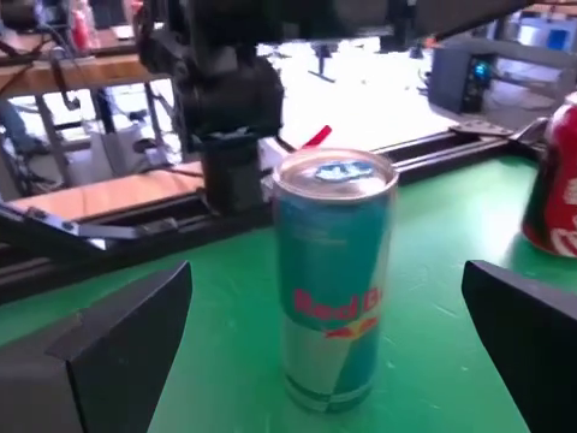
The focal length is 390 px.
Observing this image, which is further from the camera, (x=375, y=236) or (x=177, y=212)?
(x=177, y=212)

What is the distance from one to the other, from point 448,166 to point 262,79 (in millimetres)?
295

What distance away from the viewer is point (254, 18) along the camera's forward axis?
0.224 m

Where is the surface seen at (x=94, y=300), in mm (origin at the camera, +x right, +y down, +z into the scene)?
(-149, 64, 304)

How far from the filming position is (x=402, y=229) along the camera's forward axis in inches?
14.73

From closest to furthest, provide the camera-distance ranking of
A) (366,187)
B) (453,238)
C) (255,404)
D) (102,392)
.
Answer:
(102,392) → (366,187) → (255,404) → (453,238)

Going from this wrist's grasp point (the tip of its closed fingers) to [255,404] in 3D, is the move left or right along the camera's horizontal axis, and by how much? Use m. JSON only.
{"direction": "left", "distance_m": 0.032}

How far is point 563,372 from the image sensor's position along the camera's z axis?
71mm

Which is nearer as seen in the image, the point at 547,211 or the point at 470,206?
the point at 547,211

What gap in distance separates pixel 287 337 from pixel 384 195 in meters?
0.091

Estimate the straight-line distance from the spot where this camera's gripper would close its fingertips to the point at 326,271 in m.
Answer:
0.052

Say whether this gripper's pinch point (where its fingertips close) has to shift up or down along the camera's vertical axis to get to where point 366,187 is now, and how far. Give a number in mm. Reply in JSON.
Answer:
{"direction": "up", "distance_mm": 30}

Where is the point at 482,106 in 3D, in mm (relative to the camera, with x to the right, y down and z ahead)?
(1636, -925, 3226)

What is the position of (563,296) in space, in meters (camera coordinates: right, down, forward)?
(0.057, 0.017, 0.078)

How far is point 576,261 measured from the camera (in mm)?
324

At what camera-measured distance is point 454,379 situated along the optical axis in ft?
0.755

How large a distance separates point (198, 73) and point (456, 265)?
0.251m

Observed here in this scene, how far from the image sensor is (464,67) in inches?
122.36

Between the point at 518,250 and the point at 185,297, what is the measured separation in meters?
0.332

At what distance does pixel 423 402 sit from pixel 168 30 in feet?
0.960

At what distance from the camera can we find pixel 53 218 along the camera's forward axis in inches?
11.28

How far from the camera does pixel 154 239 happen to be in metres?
0.336

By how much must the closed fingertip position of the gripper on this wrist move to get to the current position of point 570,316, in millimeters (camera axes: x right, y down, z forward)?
(37, -1, -40)

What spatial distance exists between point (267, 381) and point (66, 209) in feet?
0.909

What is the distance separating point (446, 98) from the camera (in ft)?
10.945

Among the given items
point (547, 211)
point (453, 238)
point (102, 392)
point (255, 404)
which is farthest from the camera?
point (453, 238)
